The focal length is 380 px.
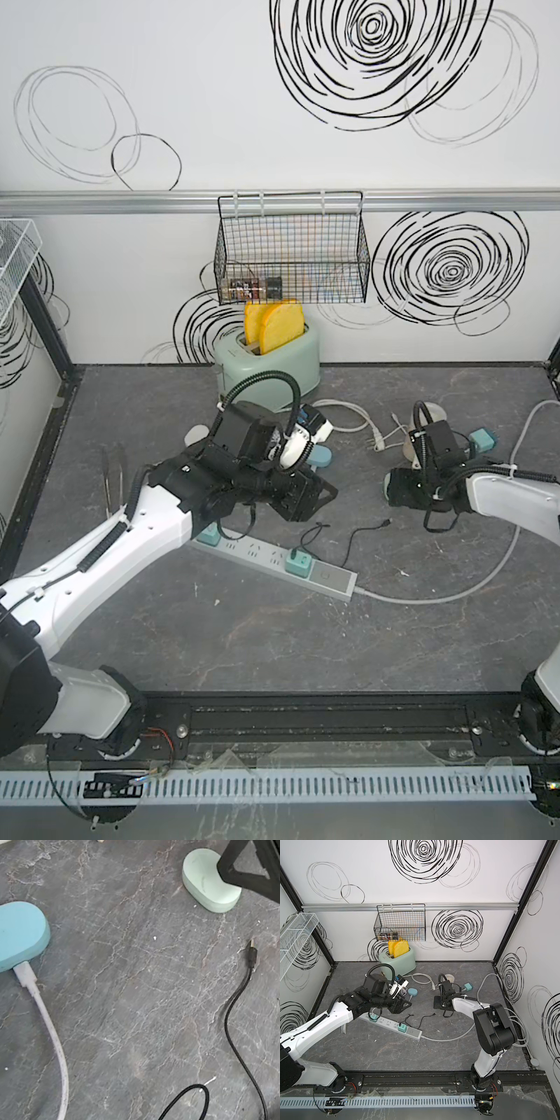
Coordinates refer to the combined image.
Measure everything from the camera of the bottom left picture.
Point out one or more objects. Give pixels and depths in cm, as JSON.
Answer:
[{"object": "mint case", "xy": [207, 887], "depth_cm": 34.8}]

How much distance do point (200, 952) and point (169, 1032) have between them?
0.227 feet

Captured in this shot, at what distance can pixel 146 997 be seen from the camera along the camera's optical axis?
33.6cm

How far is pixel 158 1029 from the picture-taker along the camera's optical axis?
1.077 ft

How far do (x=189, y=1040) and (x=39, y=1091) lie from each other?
4.26 inches

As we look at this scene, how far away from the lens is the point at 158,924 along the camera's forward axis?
35.3cm

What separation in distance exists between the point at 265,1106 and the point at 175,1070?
2.93 inches

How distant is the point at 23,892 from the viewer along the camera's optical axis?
14.43 inches

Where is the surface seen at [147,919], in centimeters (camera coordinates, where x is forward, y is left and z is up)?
(35.5, -0.9, 5.0)

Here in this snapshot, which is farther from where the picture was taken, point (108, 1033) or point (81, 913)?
point (81, 913)

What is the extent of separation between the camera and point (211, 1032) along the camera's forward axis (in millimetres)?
325

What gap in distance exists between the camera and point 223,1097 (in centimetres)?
31.0

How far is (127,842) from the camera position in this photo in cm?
37.8

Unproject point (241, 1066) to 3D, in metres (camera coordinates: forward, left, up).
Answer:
(0.315, -0.082, -0.067)

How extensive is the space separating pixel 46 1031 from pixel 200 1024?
0.375 ft

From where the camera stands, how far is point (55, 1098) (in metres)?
0.320
